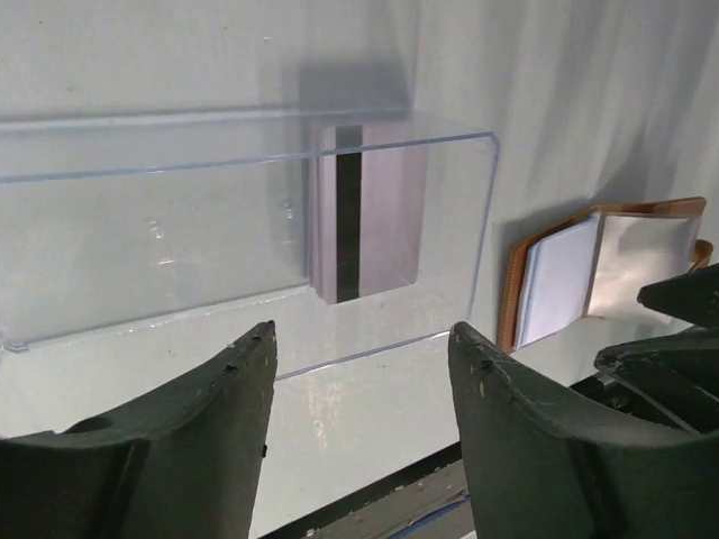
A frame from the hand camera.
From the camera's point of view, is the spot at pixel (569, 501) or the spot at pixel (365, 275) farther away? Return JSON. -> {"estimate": "spot at pixel (365, 275)"}
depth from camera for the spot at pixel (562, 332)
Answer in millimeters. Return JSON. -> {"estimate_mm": 395}
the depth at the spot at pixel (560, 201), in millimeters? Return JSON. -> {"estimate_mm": 322}
